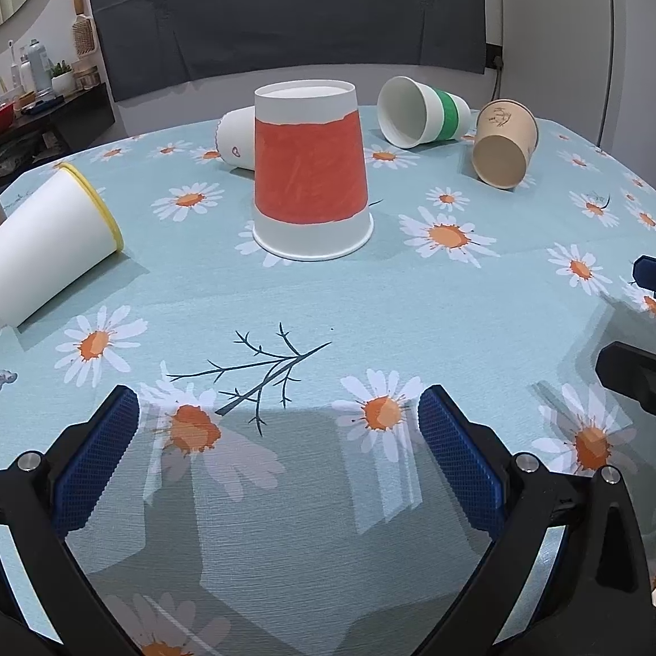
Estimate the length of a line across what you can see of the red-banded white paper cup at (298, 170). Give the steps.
Physical span ≈ 5.9 cm
Endpoints: (255, 170), (365, 170)
Apparent span = 365 - 255 = 110 px
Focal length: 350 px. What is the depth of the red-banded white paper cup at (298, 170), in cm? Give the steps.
Distance = focal length · physical span / apparent span = 350 · 5.9 / 110 = 18.8 cm
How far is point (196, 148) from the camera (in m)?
0.364
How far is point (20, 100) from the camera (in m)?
0.700
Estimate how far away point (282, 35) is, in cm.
75.8
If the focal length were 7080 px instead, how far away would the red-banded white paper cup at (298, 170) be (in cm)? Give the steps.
Distance = focal length · physical span / apparent span = 7080 · 5.9 / 110 = 379.7 cm
